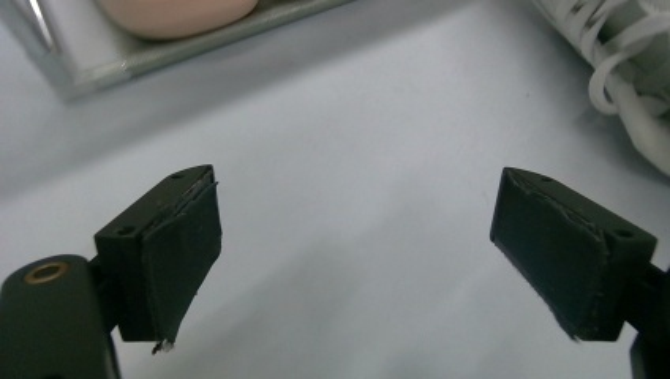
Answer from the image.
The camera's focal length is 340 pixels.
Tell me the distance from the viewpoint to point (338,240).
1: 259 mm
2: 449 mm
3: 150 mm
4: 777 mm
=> 3
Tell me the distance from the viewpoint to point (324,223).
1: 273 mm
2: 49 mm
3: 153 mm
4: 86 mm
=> 3
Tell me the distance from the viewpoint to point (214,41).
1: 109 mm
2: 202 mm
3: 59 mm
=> 2
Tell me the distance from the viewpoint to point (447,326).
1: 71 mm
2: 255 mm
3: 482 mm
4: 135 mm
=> 4
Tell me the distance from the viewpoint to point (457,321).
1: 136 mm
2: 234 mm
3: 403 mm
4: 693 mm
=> 1
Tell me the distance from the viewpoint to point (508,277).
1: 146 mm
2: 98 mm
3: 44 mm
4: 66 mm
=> 1
